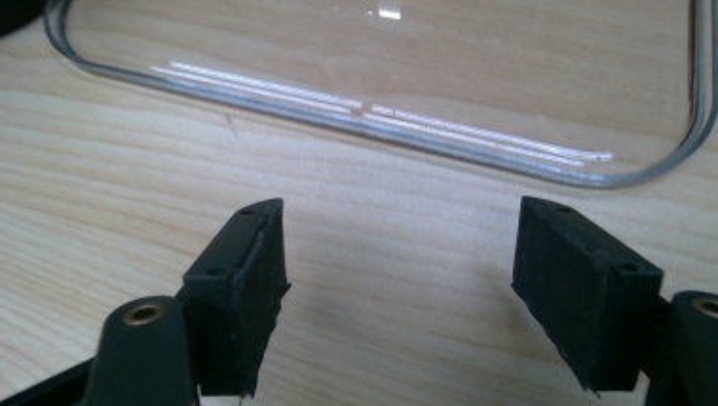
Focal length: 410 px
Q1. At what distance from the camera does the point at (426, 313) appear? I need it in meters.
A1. Approximately 0.113 m.

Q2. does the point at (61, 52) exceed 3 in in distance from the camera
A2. yes

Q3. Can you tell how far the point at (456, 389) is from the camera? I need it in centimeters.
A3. It's 10.5 cm away.

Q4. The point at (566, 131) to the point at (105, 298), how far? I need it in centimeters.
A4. It's about 15.1 cm.

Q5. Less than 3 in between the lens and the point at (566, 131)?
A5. no

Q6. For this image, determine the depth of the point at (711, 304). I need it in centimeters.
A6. I'd say 6.0 cm.

